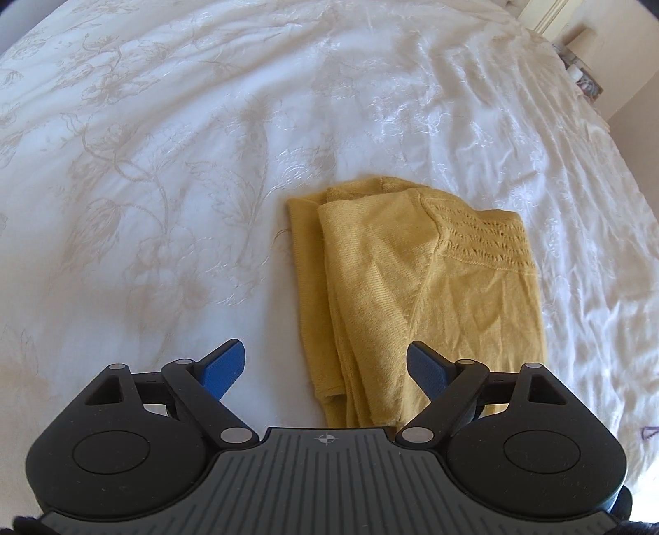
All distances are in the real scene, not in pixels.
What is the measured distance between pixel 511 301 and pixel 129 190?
12.83 inches

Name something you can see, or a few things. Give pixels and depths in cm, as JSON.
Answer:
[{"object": "white embroidered bedspread", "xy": [164, 164], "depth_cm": 21.0}, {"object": "mustard-yellow knit garment", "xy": [416, 296], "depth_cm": 22.2}]

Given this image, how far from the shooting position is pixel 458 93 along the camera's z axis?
1.232 ft

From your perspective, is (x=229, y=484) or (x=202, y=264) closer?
(x=229, y=484)

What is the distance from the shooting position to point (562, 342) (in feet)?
0.905

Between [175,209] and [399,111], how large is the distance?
26.4cm

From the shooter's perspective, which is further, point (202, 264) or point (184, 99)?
point (184, 99)

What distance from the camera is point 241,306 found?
19.8 cm

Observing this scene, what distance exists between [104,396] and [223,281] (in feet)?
0.437

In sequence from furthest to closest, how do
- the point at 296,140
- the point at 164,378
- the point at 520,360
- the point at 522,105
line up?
the point at 522,105
the point at 296,140
the point at 520,360
the point at 164,378

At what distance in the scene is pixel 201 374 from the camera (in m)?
0.104

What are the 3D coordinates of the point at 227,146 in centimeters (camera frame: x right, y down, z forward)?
(-8.4, -10.9, 23.3)

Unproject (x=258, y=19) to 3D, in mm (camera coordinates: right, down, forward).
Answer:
(-98, -368, 316)

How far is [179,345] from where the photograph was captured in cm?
17.6

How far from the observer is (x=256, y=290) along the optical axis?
0.671ft

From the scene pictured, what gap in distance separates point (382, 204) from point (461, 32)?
69.0cm

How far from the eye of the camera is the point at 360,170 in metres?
0.263

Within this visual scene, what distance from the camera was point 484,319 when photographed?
0.744 ft
